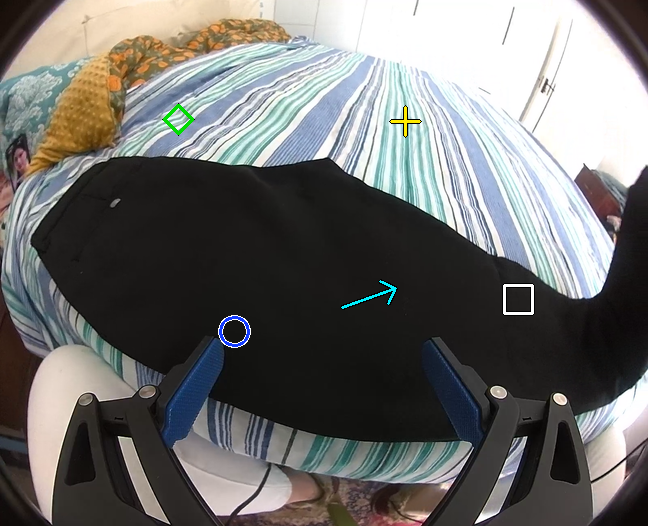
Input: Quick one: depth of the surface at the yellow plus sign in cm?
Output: Around 44.6 cm.
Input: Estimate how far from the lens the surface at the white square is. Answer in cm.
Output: Around 19.4 cm.
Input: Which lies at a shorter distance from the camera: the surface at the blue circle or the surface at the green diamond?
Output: The surface at the blue circle.
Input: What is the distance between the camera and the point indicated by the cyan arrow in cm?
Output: Around 18.9 cm.
